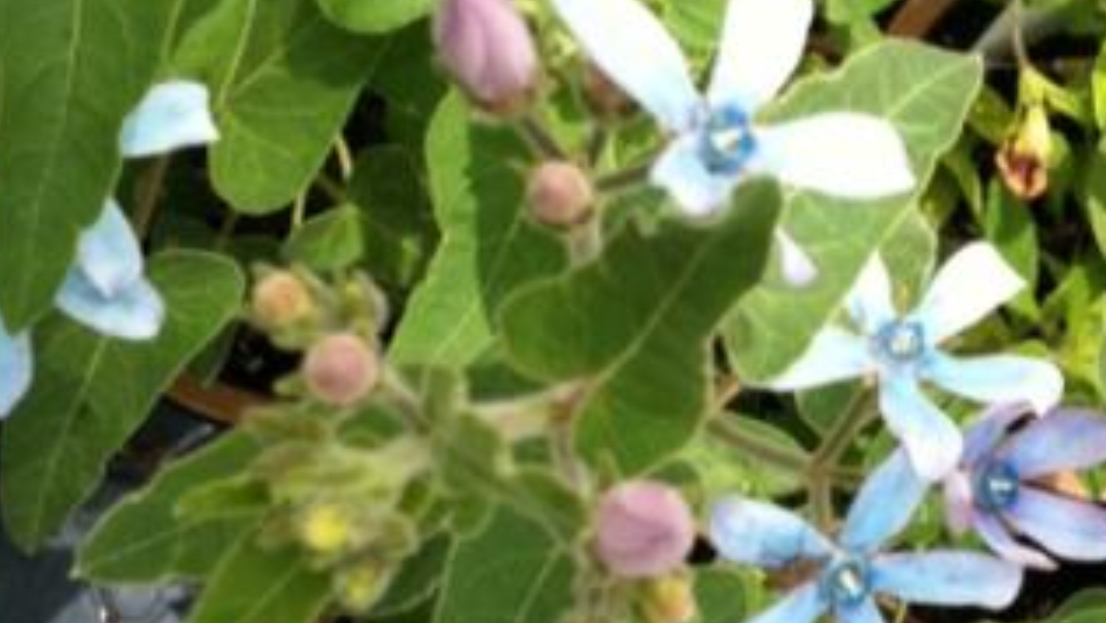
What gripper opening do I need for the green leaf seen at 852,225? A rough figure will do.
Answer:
0.02 m
